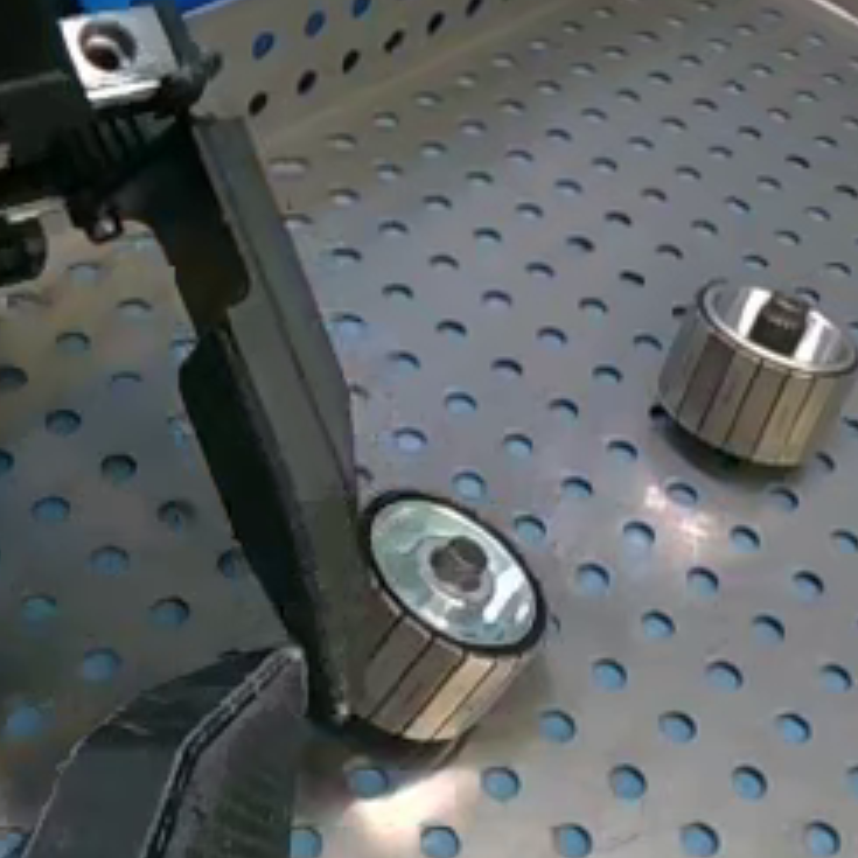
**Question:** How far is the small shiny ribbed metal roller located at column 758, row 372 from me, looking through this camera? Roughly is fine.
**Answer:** Roughly 10 in

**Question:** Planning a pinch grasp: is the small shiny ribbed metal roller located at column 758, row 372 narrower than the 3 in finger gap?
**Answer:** Yes

